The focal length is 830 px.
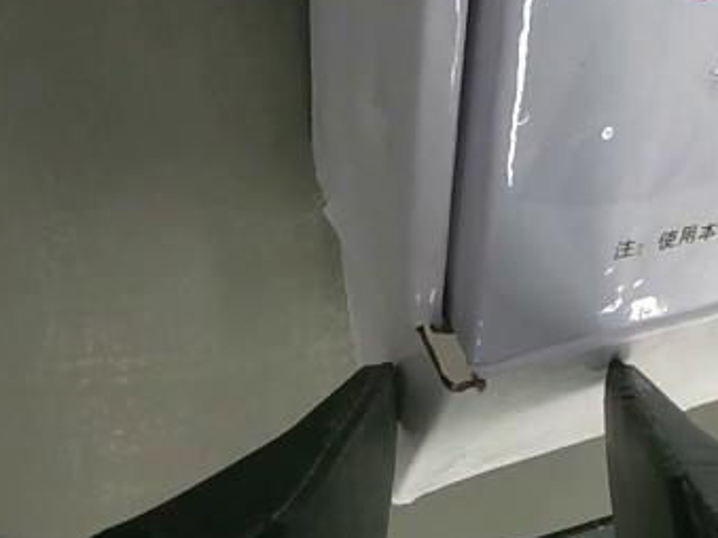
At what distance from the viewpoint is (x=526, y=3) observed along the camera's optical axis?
96 mm

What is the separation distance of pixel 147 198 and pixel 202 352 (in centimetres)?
4.4

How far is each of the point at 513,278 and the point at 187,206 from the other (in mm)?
81

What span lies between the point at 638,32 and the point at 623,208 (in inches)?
1.08

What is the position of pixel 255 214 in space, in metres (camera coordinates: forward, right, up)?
(0.183, -0.021, 0.011)

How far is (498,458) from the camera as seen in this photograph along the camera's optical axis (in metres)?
0.15

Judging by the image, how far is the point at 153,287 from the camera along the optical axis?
0.610 ft

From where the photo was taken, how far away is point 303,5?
158 mm

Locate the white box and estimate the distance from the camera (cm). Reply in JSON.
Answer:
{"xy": [651, 87], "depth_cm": 10.7}

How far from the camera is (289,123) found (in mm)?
172

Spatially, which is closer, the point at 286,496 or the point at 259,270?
the point at 286,496

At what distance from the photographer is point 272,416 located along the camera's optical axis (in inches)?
8.71

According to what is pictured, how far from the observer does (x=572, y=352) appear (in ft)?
0.44

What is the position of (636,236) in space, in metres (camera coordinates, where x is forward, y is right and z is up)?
(0.122, 0.043, 0.005)

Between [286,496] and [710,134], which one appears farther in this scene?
[710,134]

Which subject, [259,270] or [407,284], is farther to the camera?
[259,270]

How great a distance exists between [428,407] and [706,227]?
0.176 feet

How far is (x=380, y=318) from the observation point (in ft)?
0.48
